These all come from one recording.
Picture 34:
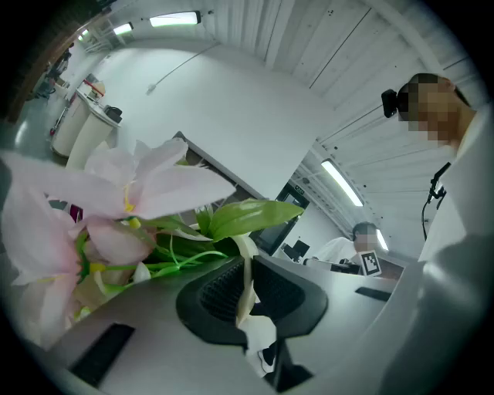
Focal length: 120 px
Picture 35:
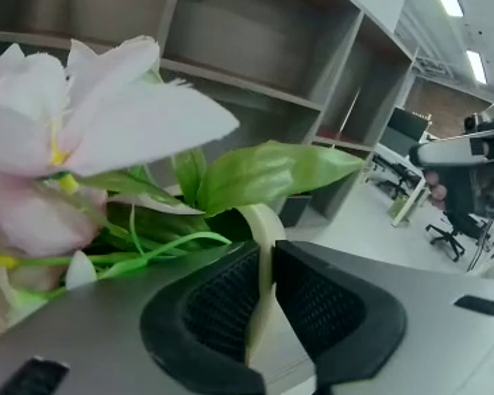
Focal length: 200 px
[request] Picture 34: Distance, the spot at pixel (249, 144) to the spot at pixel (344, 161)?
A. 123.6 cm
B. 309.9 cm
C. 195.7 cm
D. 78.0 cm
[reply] C.
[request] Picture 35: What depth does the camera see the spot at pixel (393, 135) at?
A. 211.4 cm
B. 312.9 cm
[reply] A.
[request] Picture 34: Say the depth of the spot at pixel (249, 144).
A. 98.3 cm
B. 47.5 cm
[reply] A.
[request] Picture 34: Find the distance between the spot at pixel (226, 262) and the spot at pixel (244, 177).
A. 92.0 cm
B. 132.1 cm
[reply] A.
